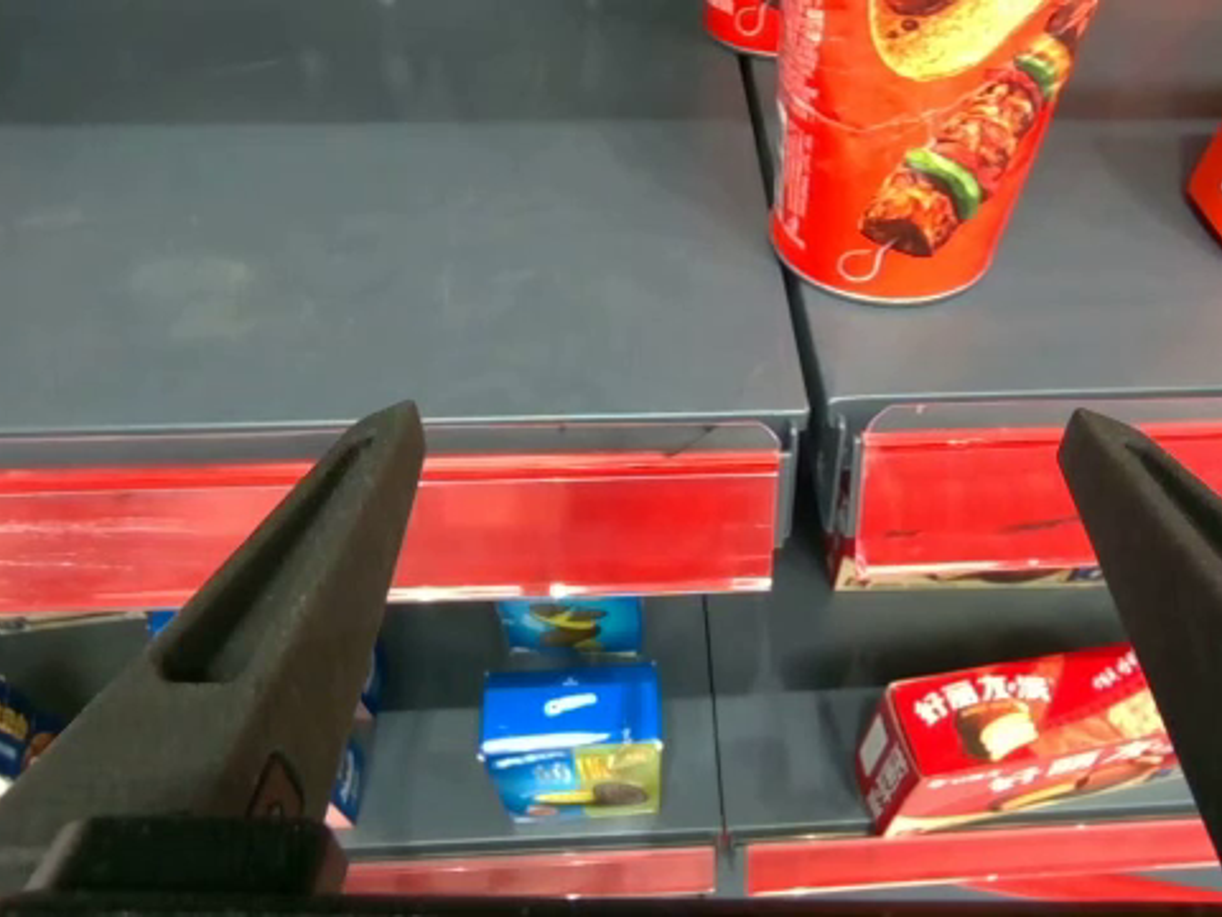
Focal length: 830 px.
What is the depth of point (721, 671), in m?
0.56
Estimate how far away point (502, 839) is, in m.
0.49
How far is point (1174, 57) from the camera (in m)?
0.31
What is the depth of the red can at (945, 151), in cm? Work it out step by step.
Real size ≈ 6.4 cm
Opposite edges: (780, 151), (1037, 151)
Apparent size = 1037 − 780 = 257 px
Distance = focal length × real size / apparent size = 830 × 6.4 / 257 = 20.7 cm
